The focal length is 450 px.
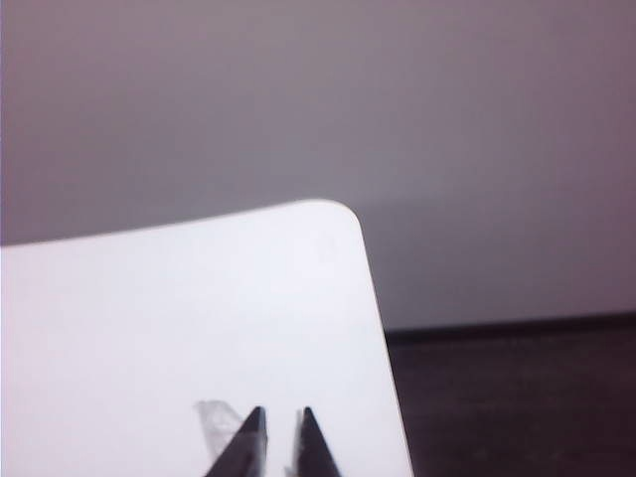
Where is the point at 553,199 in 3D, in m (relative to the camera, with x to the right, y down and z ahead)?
(0.442, -0.073, 0.875)

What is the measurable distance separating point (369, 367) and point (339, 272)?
3.96 inches

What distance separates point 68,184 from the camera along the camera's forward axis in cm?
78.3

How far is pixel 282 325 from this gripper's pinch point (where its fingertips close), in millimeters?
273

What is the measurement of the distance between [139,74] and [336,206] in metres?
0.393

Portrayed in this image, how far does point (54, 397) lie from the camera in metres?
0.326

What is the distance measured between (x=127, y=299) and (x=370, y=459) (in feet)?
0.816

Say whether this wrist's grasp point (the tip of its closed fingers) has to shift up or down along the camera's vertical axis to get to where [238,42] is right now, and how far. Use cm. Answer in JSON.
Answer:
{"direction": "up", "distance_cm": 31.2}

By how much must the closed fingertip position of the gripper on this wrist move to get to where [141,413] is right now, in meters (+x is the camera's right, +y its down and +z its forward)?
(-0.116, 0.084, 0.216)

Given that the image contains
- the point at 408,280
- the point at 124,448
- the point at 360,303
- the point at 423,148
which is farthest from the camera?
the point at 408,280

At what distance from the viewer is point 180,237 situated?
46.5cm

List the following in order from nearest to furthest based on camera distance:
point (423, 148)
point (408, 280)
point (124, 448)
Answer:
point (124, 448) → point (423, 148) → point (408, 280)

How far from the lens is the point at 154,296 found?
1.313 ft

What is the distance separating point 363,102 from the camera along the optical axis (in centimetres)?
71.6

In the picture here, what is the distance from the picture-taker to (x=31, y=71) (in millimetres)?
648

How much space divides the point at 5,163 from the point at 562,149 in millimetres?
946

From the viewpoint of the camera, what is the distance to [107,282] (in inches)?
16.46

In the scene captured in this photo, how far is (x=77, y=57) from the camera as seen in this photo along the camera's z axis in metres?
0.640

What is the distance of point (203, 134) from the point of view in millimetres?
735

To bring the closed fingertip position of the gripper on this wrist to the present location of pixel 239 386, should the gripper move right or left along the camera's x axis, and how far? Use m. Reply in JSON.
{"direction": "left", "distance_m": 0.051}

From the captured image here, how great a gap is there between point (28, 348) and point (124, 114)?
44.6 centimetres

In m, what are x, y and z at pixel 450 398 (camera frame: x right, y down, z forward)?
(0.313, 0.399, 1.119)

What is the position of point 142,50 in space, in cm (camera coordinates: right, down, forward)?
(-25.5, -26.3, 64.0)

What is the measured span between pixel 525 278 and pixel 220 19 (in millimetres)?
838

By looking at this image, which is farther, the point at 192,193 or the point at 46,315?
the point at 192,193

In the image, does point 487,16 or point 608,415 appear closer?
point 487,16

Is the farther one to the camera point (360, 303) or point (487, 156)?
point (487, 156)
